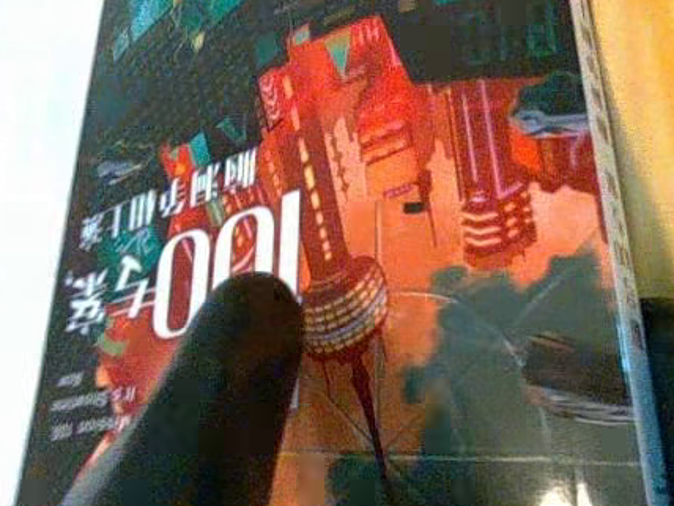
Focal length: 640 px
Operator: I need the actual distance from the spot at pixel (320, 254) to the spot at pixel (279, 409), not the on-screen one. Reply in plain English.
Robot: Around 0.031 m.
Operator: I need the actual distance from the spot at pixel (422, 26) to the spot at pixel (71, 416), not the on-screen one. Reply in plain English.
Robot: Around 0.111 m.
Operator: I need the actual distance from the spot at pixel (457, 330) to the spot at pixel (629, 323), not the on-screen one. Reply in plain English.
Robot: Around 0.025 m.
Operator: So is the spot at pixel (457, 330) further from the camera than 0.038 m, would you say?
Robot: Yes.
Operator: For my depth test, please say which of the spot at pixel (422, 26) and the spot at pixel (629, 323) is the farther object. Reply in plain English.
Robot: The spot at pixel (422, 26), by depth.
